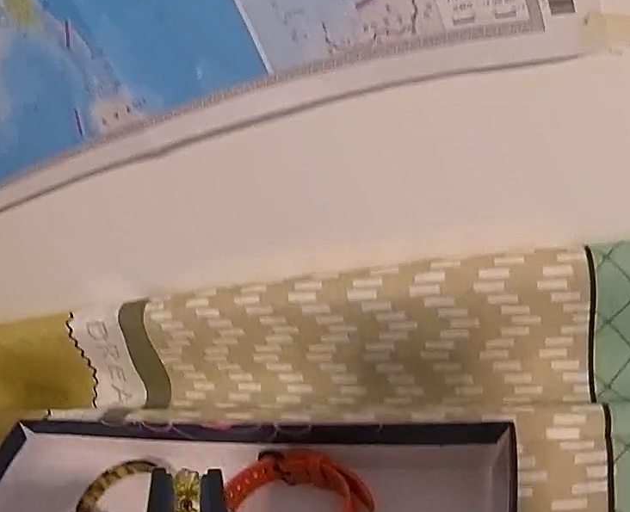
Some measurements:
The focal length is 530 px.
- Please identify which of the spot at pixel (438, 295) and the spot at pixel (443, 449) is nearest the camera. Answer in a sentence.
- When the spot at pixel (438, 295) and the spot at pixel (443, 449) are compared by distance to the camera, the closer is the spot at pixel (443, 449).
- Of the spot at pixel (318, 326) and the spot at pixel (126, 22), which lies nearer to the camera? Answer in a sentence.
- Of the two, the spot at pixel (318, 326) and the spot at pixel (126, 22), the one nearest the camera is the spot at pixel (126, 22).
- Does the gap between the lens and the spot at pixel (41, 124) exceed 69 cm? (Y/N)
- N.
- need distance the spot at pixel (126, 22) to the spot at pixel (318, 326)
Report lengths in centimeters. Answer in a sentence.
- The spot at pixel (318, 326) lies at a distance from the spot at pixel (126, 22) of about 19.6 cm.
- From this vantage point, how far off is the spot at pixel (553, 89)? Report lengths in centimeters. Answer in a sentence.
- Seen from the camera, the spot at pixel (553, 89) lies at a depth of 22.6 cm.
- Work out how far the spot at pixel (582, 228) is from the camera's viewpoint. Report lengths in centimeters. Answer in a sentence.
- Seen from the camera, the spot at pixel (582, 228) lies at a depth of 25.8 cm.
